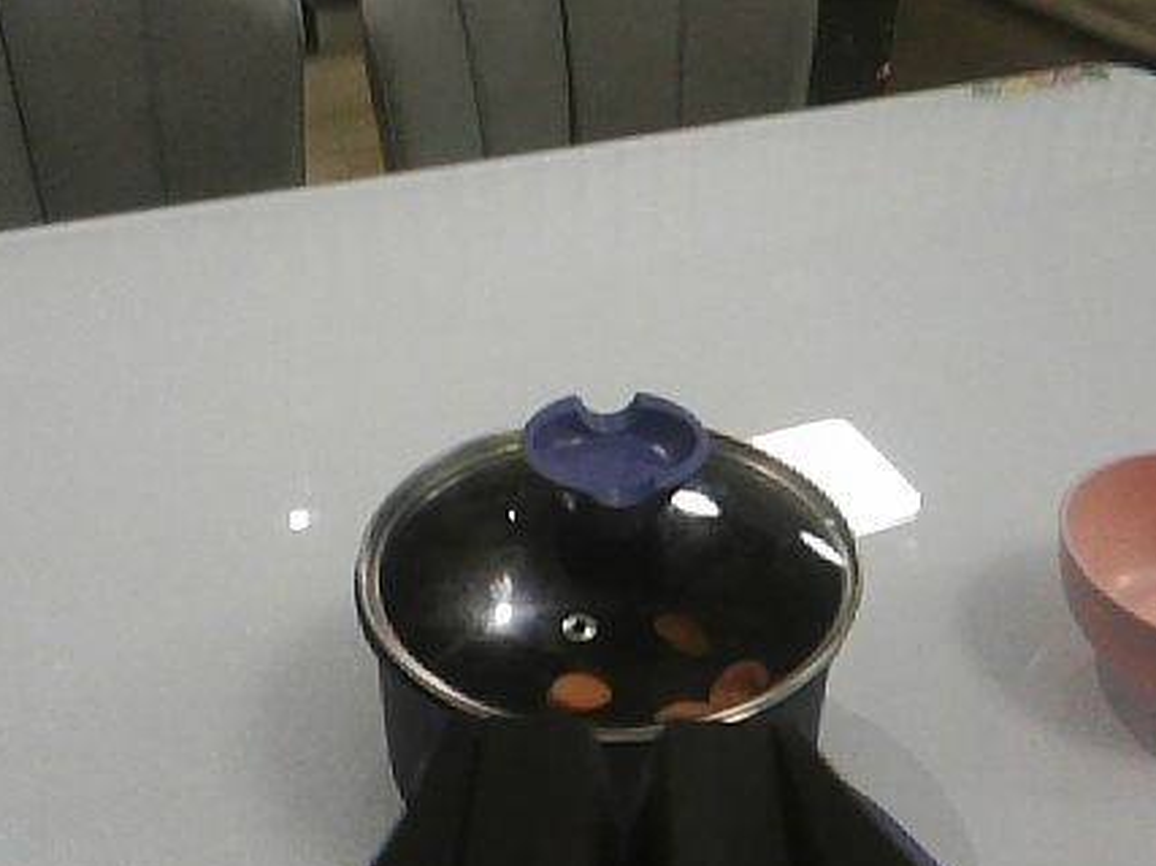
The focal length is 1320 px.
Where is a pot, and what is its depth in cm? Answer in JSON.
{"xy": [494, 545], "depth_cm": 45.0}
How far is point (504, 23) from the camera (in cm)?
135.2
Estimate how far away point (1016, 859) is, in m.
0.47
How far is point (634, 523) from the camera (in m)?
0.43
